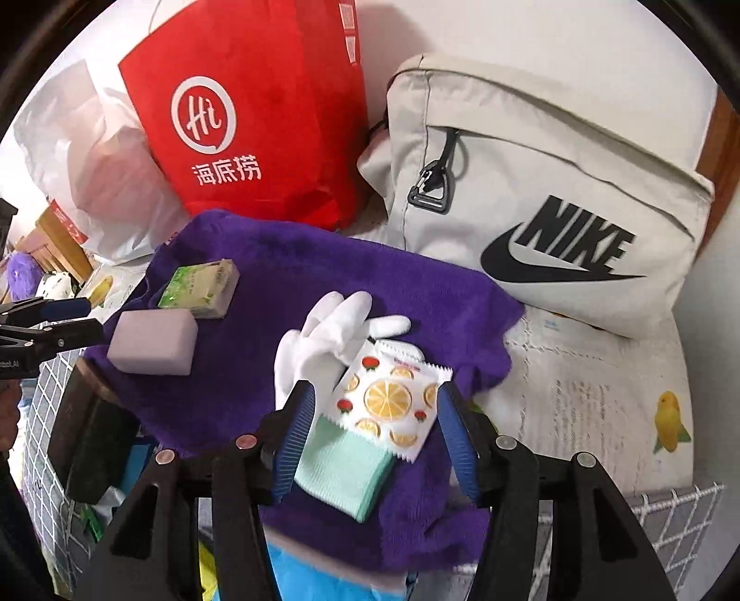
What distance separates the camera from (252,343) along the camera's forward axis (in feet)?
0.72

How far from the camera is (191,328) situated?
206 millimetres

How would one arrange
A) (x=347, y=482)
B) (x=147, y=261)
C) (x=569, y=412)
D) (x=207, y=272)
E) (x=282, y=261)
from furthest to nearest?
(x=147, y=261), (x=282, y=261), (x=207, y=272), (x=569, y=412), (x=347, y=482)

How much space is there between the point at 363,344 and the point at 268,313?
95 millimetres

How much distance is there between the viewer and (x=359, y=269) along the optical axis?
0.23 m

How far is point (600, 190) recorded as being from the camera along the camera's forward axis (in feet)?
0.45

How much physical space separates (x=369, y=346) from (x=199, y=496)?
145mm

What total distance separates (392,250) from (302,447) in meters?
0.17

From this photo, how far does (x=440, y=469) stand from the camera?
0.14 m

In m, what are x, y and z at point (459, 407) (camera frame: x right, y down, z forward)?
(0.030, 0.034, 0.096)

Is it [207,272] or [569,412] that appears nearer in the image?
[569,412]

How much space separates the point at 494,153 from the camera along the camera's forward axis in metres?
0.16

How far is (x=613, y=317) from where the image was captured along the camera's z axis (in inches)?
7.22

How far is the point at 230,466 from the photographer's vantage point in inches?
2.43

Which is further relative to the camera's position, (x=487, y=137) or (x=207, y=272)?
(x=207, y=272)

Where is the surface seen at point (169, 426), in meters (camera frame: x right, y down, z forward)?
(-0.163, 0.089, 0.168)

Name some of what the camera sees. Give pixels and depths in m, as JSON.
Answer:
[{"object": "Nike backpack", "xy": [546, 185], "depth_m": 0.151}, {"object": "fruit-print sachet", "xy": [389, 400], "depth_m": 0.170}, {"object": "white glove", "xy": [324, 342], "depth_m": 0.177}, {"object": "red bag", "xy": [250, 116], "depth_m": 0.173}]
